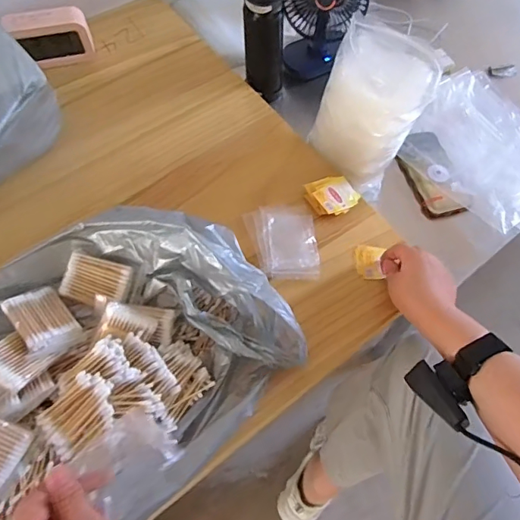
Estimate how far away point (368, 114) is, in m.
0.62
